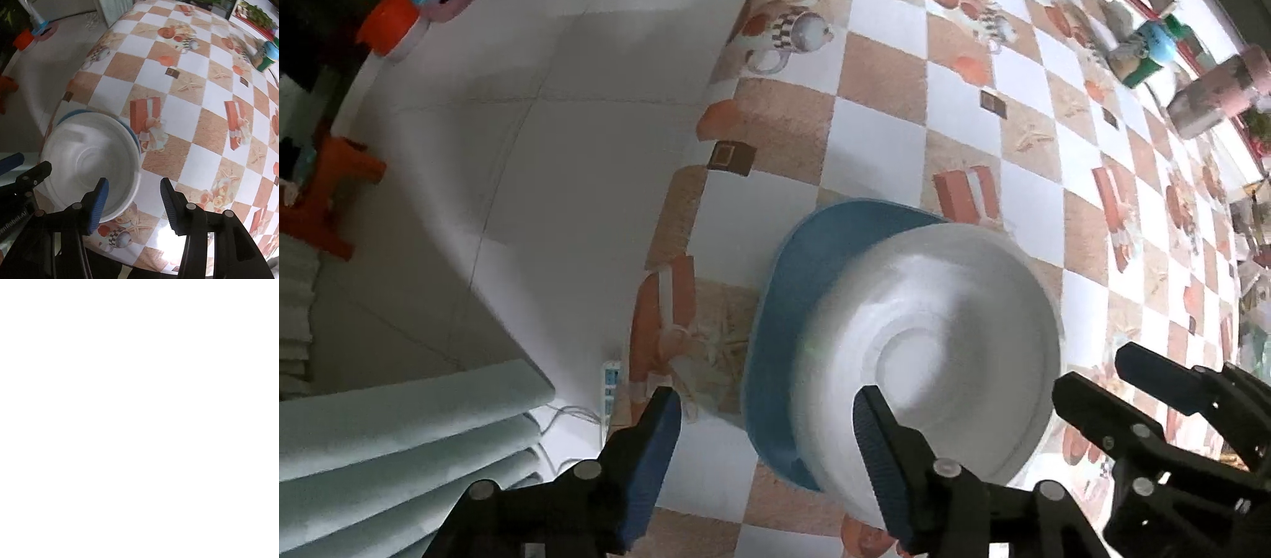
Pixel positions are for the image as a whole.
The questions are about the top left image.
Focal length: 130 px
viewer distance to the spot at pixel 125,64	8.9 inches.
the spot at pixel 156,96 camera depth	8.5 inches.
lens-to-spot at pixel 163,103 distance	8.4 inches.
the spot at pixel 141,41 depth estimate	9.2 inches.
distance camera to the spot at pixel 231,163	7.5 inches.
